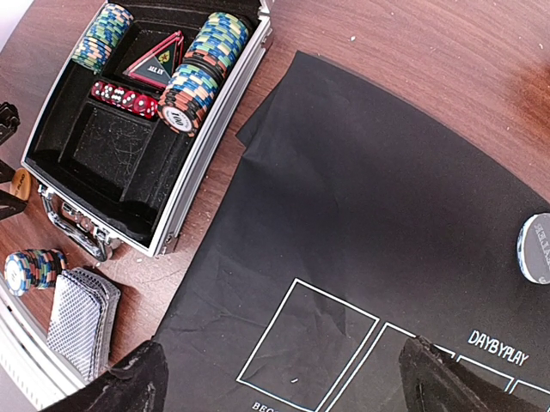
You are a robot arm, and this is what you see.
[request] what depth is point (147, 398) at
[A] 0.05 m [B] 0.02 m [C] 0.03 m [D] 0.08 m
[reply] [D] 0.08 m
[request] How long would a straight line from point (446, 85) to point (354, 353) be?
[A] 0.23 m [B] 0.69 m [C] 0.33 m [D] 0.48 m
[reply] [A] 0.23 m
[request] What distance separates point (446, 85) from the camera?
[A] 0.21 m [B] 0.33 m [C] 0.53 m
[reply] [A] 0.21 m
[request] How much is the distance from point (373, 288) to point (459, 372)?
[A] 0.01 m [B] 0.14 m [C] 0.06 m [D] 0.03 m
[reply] [B] 0.14 m
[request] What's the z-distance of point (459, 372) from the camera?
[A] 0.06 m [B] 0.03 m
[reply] [A] 0.06 m
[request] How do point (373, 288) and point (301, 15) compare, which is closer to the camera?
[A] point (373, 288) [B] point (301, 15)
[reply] [A] point (373, 288)
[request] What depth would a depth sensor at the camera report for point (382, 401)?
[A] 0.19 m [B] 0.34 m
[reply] [A] 0.19 m
